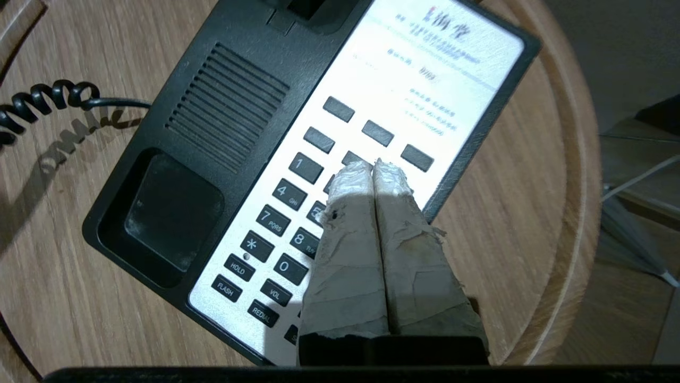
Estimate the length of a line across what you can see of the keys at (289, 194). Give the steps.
True size ≈ 1.5 cm
Edges: (277, 186), (302, 203)
Apparent size = √((302 - 277)² + (203 - 186)²) = 30 px
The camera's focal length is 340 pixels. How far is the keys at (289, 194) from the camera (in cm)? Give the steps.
Depth = focal length · true size / apparent size = 340 · 1.5 / 30 = 17.0 cm
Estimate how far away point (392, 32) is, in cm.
16.1
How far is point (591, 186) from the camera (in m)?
0.200
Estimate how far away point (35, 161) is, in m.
0.206
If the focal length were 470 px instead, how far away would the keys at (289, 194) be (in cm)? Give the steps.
Depth = focal length · true size / apparent size = 470 · 1.5 / 30 = 23.5 cm
